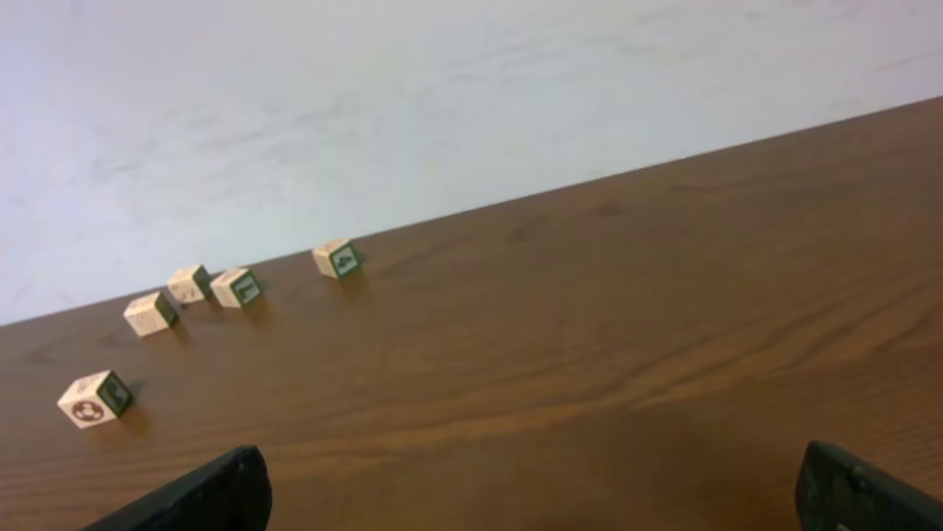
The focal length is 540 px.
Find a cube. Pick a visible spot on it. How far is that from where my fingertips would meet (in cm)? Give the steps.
Where the fingertips would meet: pixel (521, 491), depth ≈ 9.5 cm
Cube: pixel (96, 398), depth ≈ 40.9 cm
Ahead = object depth - fingertip depth = 40.9 - 9.5 = 31.4 cm
Right of the fingertips ≈ -33.0 cm
Down from the fingertips ≈ 4.5 cm
Straight-line distance = sqrt(ahead^2 + right^2 + down^2) = sqrt(31.4^2 + (-33.0)^2 + 4.5^2) = 45.8 cm
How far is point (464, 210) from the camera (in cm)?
60.4
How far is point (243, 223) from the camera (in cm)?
59.6
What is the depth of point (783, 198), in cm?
47.0
